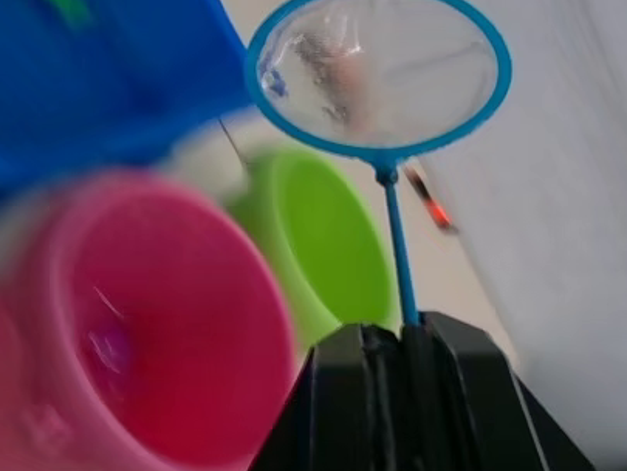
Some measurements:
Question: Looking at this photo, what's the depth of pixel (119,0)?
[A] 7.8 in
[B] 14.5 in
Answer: B

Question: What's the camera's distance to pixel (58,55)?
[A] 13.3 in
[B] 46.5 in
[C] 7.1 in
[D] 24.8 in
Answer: A

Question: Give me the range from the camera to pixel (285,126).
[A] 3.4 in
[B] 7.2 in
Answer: B

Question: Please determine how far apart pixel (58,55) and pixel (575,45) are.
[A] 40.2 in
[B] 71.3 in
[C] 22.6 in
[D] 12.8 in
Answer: C

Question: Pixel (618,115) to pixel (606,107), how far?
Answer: 0.7 in

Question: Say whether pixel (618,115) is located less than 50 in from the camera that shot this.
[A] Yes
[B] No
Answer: A

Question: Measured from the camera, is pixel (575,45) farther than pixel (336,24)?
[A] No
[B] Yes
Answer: B

